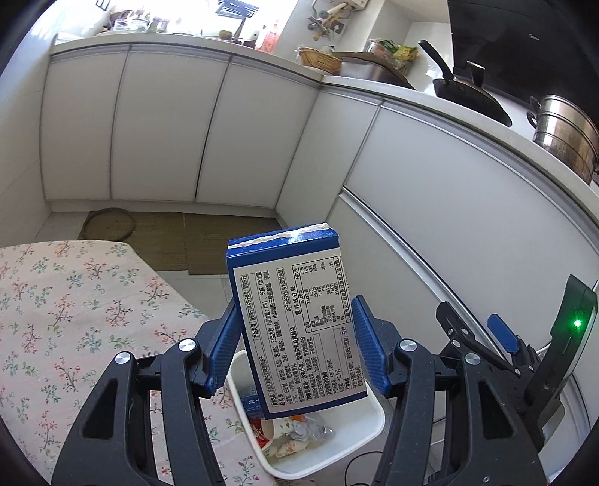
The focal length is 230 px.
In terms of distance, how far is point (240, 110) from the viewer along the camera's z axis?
773 millimetres

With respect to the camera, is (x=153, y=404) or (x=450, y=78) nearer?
(x=153, y=404)

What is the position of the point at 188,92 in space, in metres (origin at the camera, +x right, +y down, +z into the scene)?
(-0.406, -0.555, 0.635)

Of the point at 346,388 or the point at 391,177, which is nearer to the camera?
the point at 346,388

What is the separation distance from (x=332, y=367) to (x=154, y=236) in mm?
922

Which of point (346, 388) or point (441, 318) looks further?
point (441, 318)

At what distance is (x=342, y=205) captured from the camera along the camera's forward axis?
2.421 feet

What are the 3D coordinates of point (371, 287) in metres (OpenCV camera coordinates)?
(0.205, 0.123, 0.629)

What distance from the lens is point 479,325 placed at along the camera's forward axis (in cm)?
35.3

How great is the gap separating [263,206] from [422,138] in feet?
2.673

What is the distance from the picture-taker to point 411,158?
51.1 centimetres

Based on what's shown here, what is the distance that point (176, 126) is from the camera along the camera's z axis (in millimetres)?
702

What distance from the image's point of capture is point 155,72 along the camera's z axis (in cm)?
52.1

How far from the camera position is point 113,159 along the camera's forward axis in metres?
0.641

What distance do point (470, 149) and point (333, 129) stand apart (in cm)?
51.8

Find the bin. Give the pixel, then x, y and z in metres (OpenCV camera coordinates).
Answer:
(371,419), at (0.128, 0.312, 0.309)

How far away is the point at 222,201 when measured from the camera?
1.013 m

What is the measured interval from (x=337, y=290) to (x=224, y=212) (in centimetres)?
104.8

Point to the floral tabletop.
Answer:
(75, 318)
